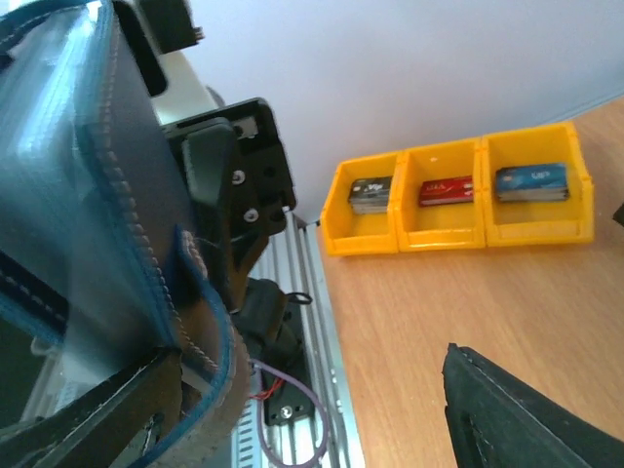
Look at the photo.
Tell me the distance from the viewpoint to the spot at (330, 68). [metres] 0.604 m.
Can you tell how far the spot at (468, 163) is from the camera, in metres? 0.611 m, roughly.
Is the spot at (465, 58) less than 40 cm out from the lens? no
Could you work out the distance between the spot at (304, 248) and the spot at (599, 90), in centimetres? The distance is about 61.0 cm.
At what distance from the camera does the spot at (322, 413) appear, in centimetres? It's roughly 47.2 cm from the lens.
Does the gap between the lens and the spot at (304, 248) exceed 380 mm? yes
